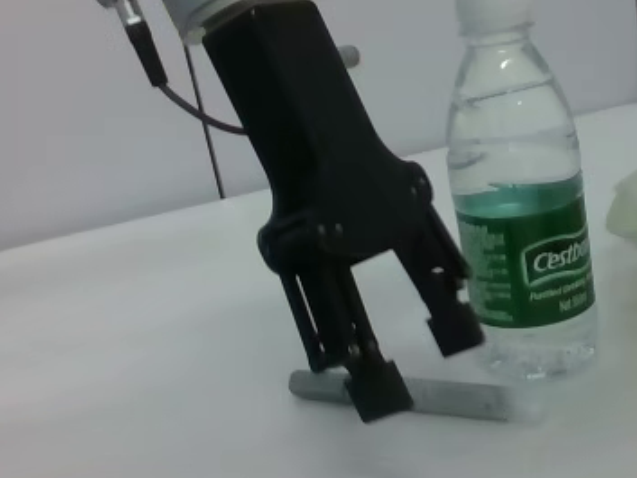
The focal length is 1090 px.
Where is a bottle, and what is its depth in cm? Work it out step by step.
Location: (513, 157)
Endpoints: (452, 190), (580, 172)
Size in pixels = sqrt((580 - 452)**2 + (190 - 172)**2) = 129 px
Real size ~ 5.8 cm
Depth = focal length * real size / size in pixels = 1090 * 5.8 / 129 = 49.0 cm
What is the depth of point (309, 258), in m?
0.383
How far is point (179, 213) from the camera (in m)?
0.873
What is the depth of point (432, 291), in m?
0.410
